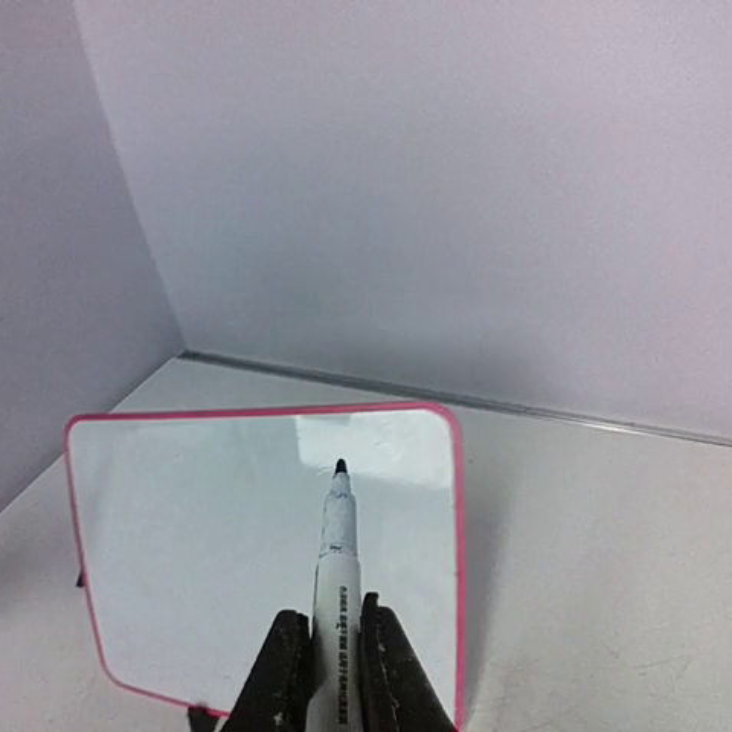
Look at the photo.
What lateral correction lines the TCP up with the pink-framed glossy whiteboard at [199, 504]? A rough figure will do.
=> Left 10 centimetres.
Given the gripper's current pointing direction, how far ahead of the fingertips is the pink-framed glossy whiteboard? A rough figure will do.
=> 24 centimetres.
Are my finger tips less than 3.9 centimetres off from the white marker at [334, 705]? (yes/no)
=> Yes.
